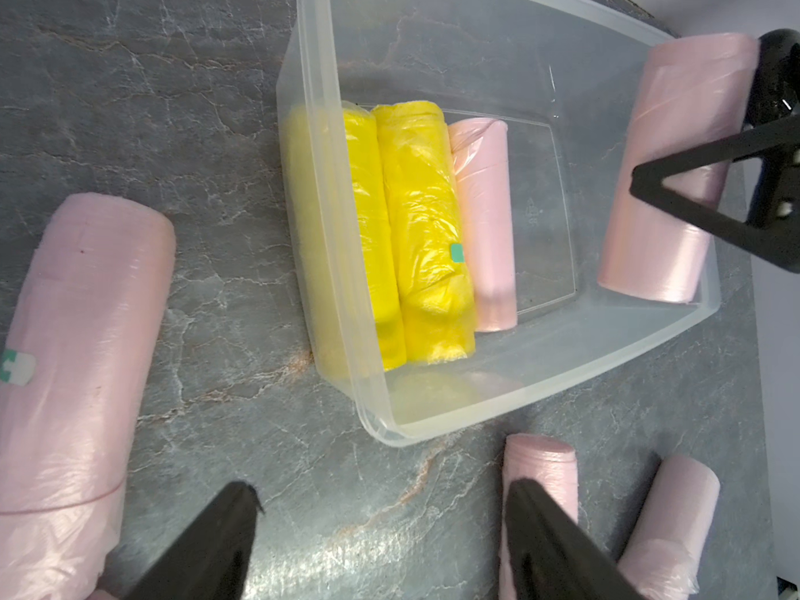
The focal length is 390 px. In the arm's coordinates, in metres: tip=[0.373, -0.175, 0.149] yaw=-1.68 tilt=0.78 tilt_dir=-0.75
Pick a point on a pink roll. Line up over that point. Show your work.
Pink roll: pixel (31, 532)
Spot straight below the gripper: (247, 411)
Error right in the image: about -0.080 m
Error up in the image: about -0.023 m
Image right, in the arm's axes = (cos(yaw), sin(yaw)) = (cos(-1.68), sin(-1.68)) = (-0.109, -0.994)
Image up, in the arm's axes = (-sin(yaw), cos(yaw)) = (0.994, -0.109)
Move = error right * image right + error up * image up = -0.080 * (-0.109, -0.994) + (-0.023) * (0.994, -0.109) = (-0.014, 0.082) m
Goal = tip + move = (0.373, -0.175) + (-0.014, 0.082) = (0.359, -0.093) m
Distance to move = sqrt((-0.014)^2 + 0.082^2) = 0.083 m
Lined up before moving (within 0.02 m)? 0.083 >= 0.02, so no
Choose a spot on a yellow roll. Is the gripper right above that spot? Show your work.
Yellow roll: pixel (414, 141)
Spot straight below the gripper: (247, 411)
Error right in the image: about 0.073 m
Error up in the image: about 0.139 m
Image right, in the arm's axes = (cos(yaw), sin(yaw)) = (cos(-1.68), sin(-1.68)) = (-0.109, -0.994)
Image up, in the arm's axes = (-sin(yaw), cos(yaw)) = (0.994, -0.109)
Move = error right * image right + error up * image up = 0.073 * (-0.109, -0.994) + 0.139 * (0.994, -0.109) = (0.130, -0.088) m
Goal = tip + move = (0.373, -0.175) + (0.130, -0.088) = (0.503, -0.263) m
Distance to move = sqrt(0.130^2 + (-0.088)^2) = 0.157 m
Lined up (within 0.02 m)? 0.157 >= 0.02, so no
